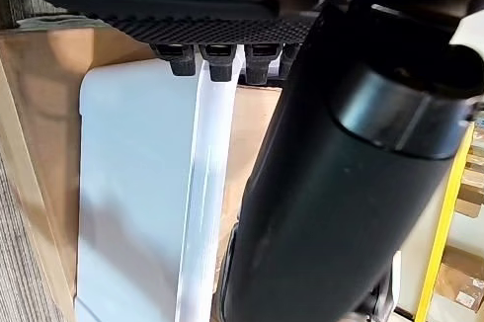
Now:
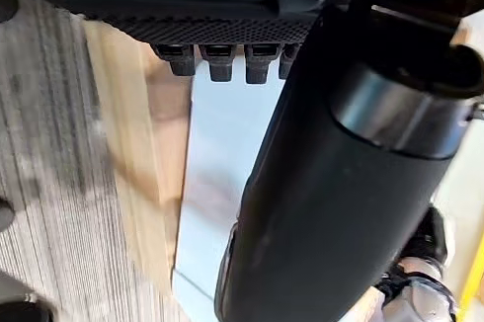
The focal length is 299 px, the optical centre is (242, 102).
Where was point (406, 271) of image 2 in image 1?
hidden
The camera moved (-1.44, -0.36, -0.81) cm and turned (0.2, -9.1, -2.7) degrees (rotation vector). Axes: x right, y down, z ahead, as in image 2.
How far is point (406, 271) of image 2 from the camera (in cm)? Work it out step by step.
In image 1: hidden, so can't triangulate
Depth by eye ~ 34.5 cm
